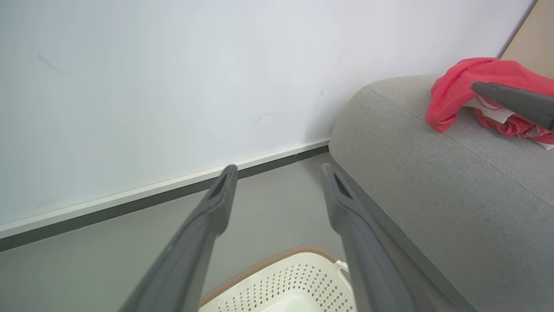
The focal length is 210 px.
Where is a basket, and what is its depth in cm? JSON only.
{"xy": [303, 284], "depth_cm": 41.5}
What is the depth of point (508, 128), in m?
0.341
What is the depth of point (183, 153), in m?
0.490
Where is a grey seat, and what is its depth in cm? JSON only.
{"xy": [458, 183], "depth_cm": 35.5}
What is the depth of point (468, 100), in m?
0.327
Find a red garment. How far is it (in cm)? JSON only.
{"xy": [487, 69], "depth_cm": 34.7}
